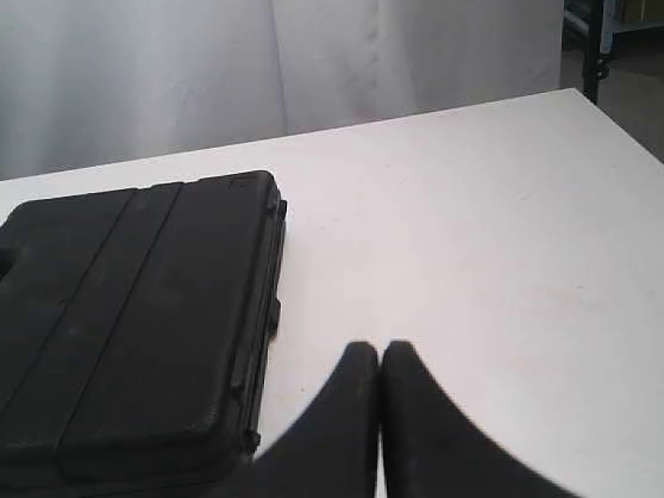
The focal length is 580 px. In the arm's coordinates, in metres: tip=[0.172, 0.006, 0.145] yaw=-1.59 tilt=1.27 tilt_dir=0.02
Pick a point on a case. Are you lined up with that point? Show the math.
Case: at (121, 328)
Going straight down, the gripper lands: below the image
Offset right in the image ≈ -0.151 m
Offset up in the image ≈ 0.162 m
Image right, in the arm's axes = (cos(yaw), sin(yaw)) = (cos(-1.59), sin(-1.59)) = (-0.019, -1.000)
Image up, in the arm's axes = (-sin(yaw), cos(yaw)) = (1.000, -0.019)
Move = offset right × image right + offset up × image up = -0.151 × (-0.019, -1.000) + 0.162 × (1.000, -0.019) = (0.165, 0.148) m
Goal = tip + move = (0.172, 0.006) + (0.165, 0.148) = (0.337, 0.154) m
Length of the move = √(0.165² + 0.148²) = 0.222 m
Lined up (within 0.02 m)? 0.222 ≥ 0.02, so no
